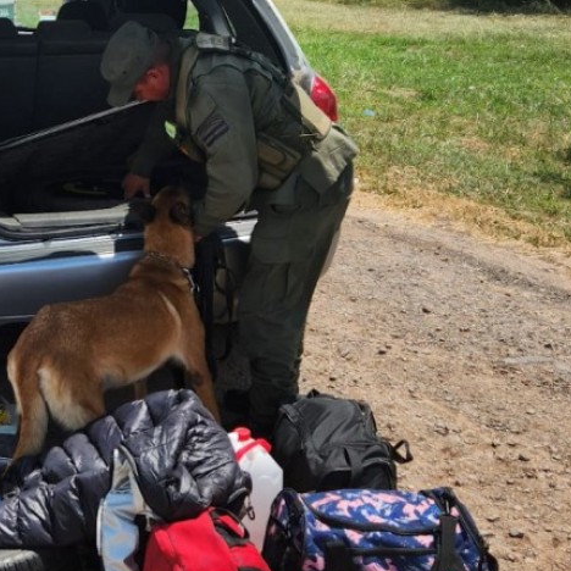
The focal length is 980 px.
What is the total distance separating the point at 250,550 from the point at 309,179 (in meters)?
1.49

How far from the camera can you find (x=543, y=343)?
4.80 m

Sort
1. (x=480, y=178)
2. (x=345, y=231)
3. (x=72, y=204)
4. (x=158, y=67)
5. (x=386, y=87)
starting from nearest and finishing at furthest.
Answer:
(x=158, y=67) < (x=72, y=204) < (x=345, y=231) < (x=480, y=178) < (x=386, y=87)

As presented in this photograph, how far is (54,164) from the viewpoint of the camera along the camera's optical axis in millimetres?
4071

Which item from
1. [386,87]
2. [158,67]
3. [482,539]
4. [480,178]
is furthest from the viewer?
[386,87]

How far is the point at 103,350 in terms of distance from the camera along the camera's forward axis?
3091 mm

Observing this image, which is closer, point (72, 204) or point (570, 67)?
point (72, 204)

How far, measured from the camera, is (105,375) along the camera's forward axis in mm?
3121

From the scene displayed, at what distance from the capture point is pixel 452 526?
2.74 meters

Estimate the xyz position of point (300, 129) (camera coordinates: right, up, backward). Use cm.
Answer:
(5, 56, -350)

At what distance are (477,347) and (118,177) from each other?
73.4 inches

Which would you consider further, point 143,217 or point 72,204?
point 72,204

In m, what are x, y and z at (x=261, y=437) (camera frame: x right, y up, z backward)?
(-0.09, -0.57, -3.76)

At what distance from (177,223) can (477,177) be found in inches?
190

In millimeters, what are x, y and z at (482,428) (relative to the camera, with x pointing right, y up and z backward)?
(766, -558, -3948)

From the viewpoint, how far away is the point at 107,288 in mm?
3440

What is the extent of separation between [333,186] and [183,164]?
0.91 metres

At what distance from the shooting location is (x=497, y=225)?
6701 mm

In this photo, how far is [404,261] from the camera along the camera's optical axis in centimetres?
590

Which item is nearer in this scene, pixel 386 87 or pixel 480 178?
pixel 480 178

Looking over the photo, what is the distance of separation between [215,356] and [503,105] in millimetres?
7747

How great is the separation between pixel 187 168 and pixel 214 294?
0.79m

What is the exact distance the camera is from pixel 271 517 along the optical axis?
282 centimetres
